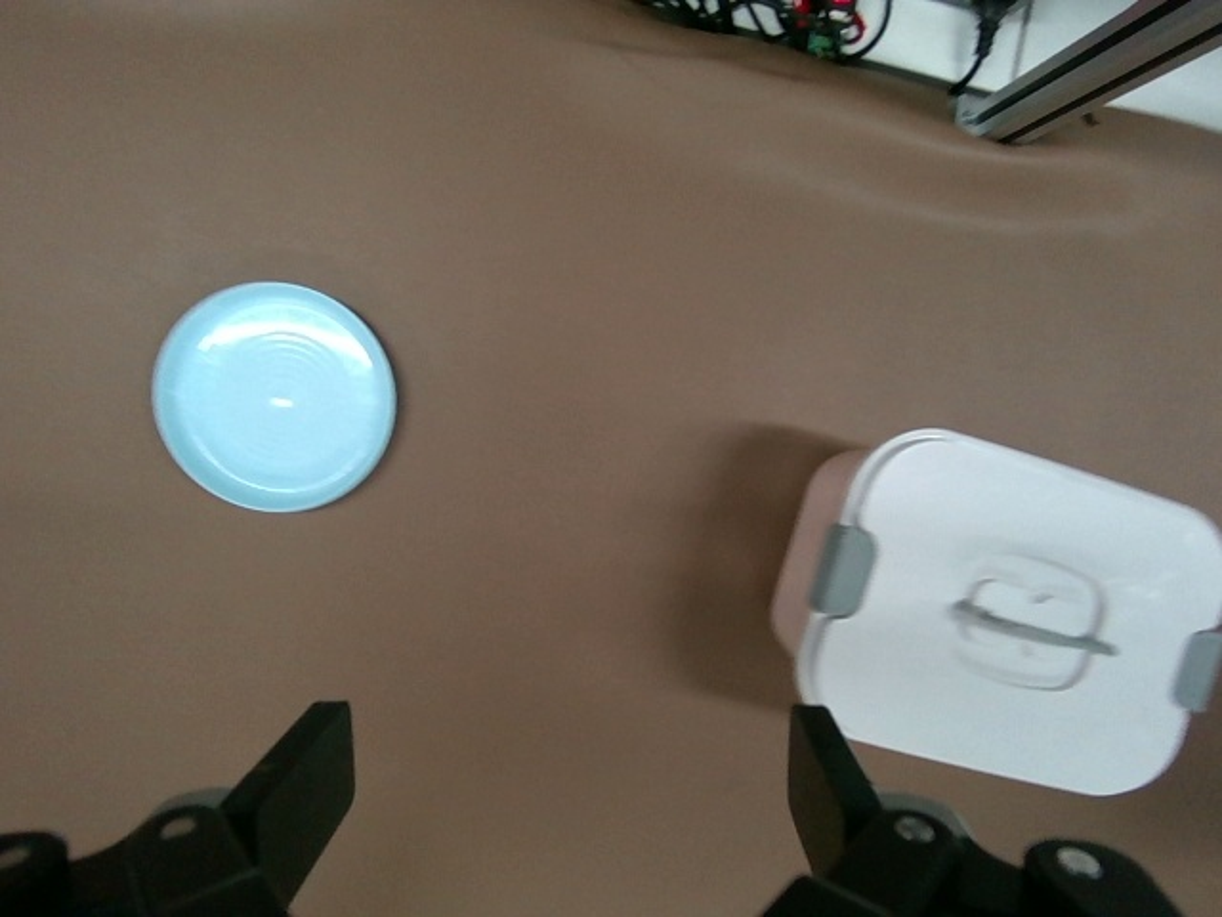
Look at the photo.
Query: Does the light blue plate at (x=273, y=383) measure wider than 8 centimetres across? Answer in JSON.
Result: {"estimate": true}
Query: Find the distance between the light blue plate at (x=273, y=383) and the camera. Use centimetres. Roughly is fine. Answer in JSON.
Result: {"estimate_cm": 61}
